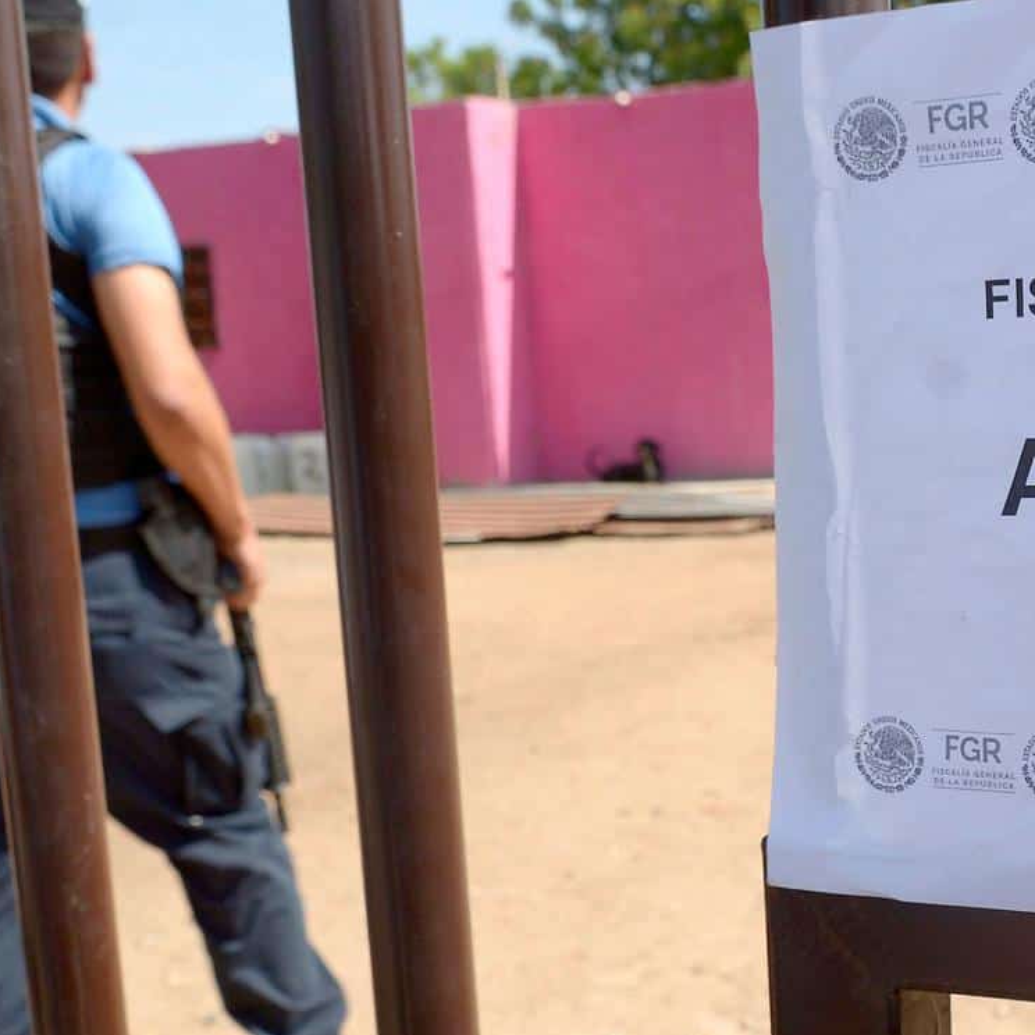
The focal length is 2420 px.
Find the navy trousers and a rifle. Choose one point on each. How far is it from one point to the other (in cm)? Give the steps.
Navy trousers: pixel (153, 799), depth: about 339.1 cm
Rifle: pixel (206, 589), depth: about 338.4 cm
Offset in the image plane: about 30.6 cm
Depth offset = 339.1 - 338.4 = 0.7 cm
Total distance = sqrt(offset in the image plane^2 + depth offset^2) = sqrt(30.6^2 + 0.7^2) = 30.6 cm
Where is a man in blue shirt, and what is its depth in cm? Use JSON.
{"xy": [131, 626], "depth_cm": 330.5}
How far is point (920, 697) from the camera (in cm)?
163.4
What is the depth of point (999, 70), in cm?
157.1
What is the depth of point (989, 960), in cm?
166.1
